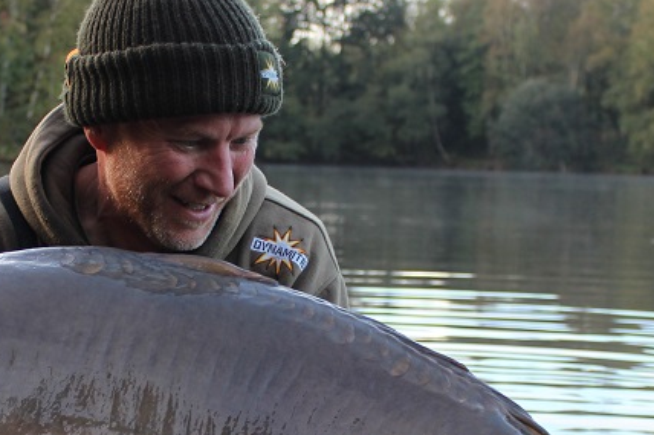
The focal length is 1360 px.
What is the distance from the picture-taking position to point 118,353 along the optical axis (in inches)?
106

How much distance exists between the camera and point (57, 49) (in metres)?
49.9

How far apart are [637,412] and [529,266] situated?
8593 mm

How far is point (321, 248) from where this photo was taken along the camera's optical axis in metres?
4.21

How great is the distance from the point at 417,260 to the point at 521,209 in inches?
558

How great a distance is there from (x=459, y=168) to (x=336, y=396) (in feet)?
235

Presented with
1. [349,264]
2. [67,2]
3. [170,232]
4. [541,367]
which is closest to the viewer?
[170,232]

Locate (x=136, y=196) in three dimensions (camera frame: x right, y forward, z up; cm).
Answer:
(-51, 363, 6)

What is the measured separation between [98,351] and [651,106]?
7399 centimetres

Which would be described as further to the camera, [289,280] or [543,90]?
[543,90]

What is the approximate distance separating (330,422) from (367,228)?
18378 mm

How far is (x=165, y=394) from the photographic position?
268cm

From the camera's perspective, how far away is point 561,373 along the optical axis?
8223 mm

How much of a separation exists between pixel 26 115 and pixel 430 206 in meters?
24.4

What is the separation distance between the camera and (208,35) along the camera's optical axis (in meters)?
3.56

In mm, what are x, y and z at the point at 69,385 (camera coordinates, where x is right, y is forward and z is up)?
(-512, 2670, -333)

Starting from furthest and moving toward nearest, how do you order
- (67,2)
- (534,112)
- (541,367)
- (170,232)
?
(534,112)
(67,2)
(541,367)
(170,232)

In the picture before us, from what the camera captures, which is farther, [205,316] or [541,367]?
[541,367]

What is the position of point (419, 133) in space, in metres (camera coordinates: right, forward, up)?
(5.07, 76.53, 4.60)

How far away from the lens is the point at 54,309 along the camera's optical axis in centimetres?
275

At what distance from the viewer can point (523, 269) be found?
601 inches

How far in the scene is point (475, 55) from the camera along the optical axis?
79.6 meters

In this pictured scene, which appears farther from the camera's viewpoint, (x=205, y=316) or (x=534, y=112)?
(x=534, y=112)
